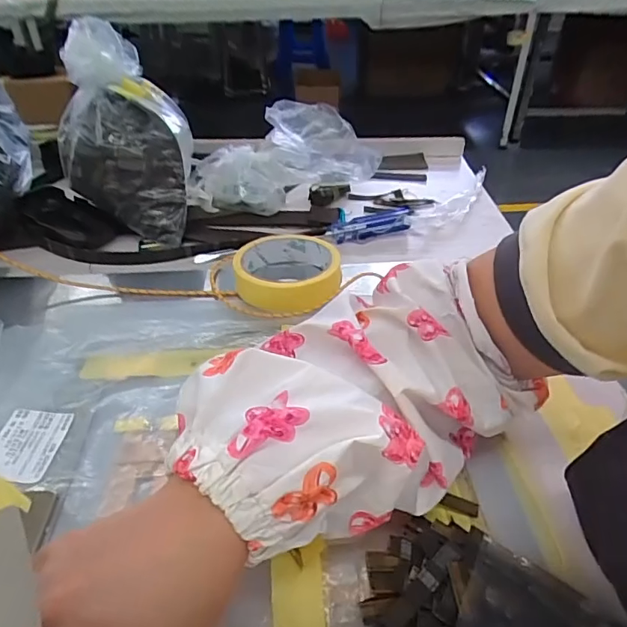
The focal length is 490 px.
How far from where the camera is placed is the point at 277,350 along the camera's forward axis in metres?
0.282

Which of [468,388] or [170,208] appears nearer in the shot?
[468,388]

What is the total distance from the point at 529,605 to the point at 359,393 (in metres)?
0.121

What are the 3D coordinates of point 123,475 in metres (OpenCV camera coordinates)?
(-0.111, 0.095, 0.287)

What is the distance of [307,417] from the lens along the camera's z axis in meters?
0.209

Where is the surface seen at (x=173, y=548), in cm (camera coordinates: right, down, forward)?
(-5.3, 8.9, 18.5)

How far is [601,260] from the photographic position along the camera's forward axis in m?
0.217

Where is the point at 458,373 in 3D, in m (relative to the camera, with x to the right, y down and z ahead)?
(0.078, 0.033, 0.265)

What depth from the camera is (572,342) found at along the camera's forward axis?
23.8 centimetres

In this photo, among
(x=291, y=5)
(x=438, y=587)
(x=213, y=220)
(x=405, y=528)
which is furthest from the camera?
(x=291, y=5)

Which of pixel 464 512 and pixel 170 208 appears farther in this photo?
pixel 170 208

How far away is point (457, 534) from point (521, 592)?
3.7cm

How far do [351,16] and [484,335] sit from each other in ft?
8.973

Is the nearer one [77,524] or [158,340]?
[77,524]

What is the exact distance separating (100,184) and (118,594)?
399mm

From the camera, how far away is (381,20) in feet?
8.273

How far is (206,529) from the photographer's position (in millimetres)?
192

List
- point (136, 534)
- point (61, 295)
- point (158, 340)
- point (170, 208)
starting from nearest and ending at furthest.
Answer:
point (136, 534) → point (158, 340) → point (61, 295) → point (170, 208)

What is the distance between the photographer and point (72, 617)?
165mm

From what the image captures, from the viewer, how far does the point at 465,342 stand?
0.883ft

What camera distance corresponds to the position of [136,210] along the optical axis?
48.0cm

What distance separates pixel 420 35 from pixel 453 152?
7.381 ft

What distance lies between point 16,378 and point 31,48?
2398 millimetres
